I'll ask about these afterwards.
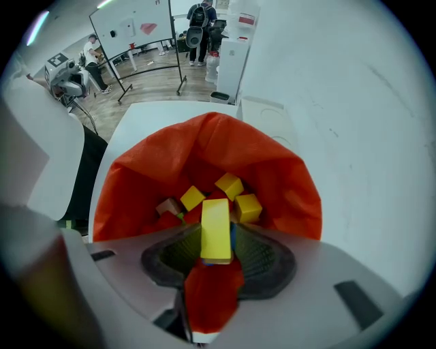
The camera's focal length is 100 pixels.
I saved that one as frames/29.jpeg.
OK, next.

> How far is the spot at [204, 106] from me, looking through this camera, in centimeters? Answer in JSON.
{"result_cm": 31.9}
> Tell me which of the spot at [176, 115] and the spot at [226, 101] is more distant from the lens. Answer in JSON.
{"result": "spot at [226, 101]"}
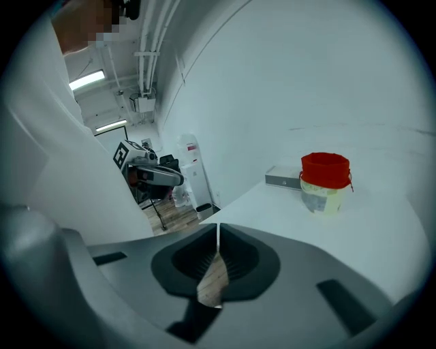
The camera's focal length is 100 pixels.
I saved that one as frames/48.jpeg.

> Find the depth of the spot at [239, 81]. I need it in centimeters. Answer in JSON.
{"result_cm": 62.0}
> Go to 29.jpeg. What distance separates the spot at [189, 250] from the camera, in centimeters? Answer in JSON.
{"result_cm": 7.6}
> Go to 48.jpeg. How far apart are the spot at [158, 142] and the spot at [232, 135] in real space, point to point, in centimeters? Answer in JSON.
{"result_cm": 448.4}
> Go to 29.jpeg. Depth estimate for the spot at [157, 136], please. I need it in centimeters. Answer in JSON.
{"result_cm": 8.0}
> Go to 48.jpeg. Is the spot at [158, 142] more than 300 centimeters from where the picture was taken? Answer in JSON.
{"result": true}
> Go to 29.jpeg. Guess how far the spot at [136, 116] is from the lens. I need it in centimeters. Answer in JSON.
{"result_cm": 29.5}
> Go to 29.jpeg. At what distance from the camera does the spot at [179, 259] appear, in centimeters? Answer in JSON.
{"result_cm": 6.3}
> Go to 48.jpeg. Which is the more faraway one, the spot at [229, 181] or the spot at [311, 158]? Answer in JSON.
{"result": "spot at [229, 181]"}
